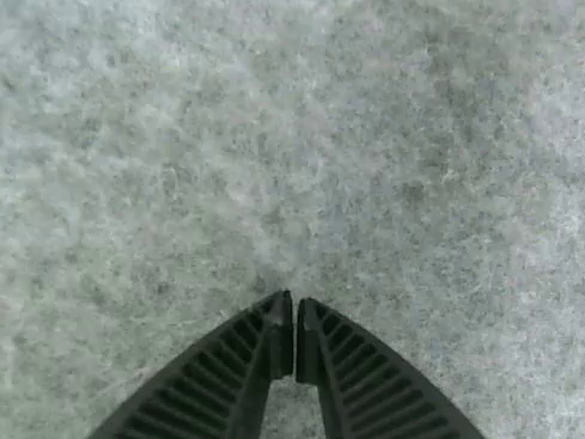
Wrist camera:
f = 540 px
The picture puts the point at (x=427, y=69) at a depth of 0.139 m.
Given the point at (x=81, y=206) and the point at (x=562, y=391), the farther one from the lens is the point at (x=562, y=391).
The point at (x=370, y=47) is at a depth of 0.136 m.
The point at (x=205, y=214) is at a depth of 0.128 m.
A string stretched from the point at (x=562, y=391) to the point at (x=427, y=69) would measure 0.094 m.
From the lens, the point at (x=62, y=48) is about 0.123 m away.
